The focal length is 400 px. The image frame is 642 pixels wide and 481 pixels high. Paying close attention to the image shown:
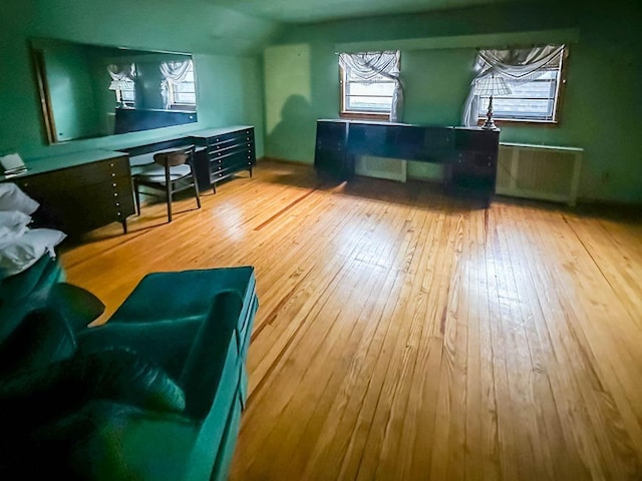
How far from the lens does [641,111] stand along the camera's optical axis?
4.27 meters

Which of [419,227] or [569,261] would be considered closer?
[569,261]

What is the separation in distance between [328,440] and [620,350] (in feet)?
5.60

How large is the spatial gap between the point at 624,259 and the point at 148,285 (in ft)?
11.8

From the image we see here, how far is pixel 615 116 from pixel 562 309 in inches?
120

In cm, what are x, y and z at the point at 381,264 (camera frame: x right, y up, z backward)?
(49, -19, -324)

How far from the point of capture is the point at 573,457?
157cm

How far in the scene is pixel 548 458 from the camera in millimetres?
1572

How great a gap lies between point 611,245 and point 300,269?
279 cm

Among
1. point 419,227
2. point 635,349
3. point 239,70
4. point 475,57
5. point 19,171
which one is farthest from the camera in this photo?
point 239,70

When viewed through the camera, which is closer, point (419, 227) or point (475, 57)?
point (419, 227)

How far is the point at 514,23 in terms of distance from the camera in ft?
15.2

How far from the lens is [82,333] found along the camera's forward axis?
5.46ft

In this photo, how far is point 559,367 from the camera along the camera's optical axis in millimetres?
2070

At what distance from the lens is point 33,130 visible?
3.53 metres

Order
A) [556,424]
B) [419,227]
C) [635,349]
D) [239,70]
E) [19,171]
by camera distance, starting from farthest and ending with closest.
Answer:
1. [239,70]
2. [419,227]
3. [19,171]
4. [635,349]
5. [556,424]

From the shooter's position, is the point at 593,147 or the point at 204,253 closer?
the point at 204,253

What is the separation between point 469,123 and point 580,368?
3.76 meters

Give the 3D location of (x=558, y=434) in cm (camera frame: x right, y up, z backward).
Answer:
(100, -82, -168)

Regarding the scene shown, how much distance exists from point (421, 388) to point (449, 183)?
3.68m

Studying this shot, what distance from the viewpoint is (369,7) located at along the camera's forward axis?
187 inches

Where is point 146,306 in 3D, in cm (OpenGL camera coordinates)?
(-82, -31, -189)

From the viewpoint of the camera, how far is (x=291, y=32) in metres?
6.07
